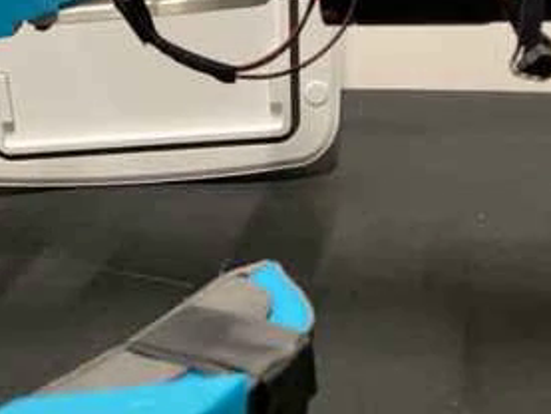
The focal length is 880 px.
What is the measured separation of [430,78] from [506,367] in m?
0.413

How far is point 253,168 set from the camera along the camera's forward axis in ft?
2.017

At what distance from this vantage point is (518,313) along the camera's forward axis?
455 millimetres

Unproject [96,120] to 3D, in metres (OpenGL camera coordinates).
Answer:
(-0.123, 0.060, -0.604)

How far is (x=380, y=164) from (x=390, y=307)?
197 mm

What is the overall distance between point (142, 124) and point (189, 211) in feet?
0.256

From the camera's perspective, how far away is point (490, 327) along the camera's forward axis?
443 mm

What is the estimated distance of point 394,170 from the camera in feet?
2.059

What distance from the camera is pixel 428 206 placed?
0.572 m

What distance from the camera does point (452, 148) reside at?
26.08 inches

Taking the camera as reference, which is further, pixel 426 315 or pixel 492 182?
pixel 492 182

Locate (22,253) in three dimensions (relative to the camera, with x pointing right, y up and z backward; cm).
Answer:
(-15.3, -2.9, -52.7)

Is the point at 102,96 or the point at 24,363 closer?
the point at 24,363

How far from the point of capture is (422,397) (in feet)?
1.292

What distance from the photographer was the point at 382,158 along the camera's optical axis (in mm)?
647

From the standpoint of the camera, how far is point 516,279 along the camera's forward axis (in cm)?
48.6

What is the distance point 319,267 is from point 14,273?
0.175 metres

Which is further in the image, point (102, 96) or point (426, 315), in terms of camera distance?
point (102, 96)

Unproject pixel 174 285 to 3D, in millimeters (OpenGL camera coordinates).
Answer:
(-55, -43, -485)

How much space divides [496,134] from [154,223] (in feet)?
0.894

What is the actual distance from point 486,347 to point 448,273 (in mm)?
70
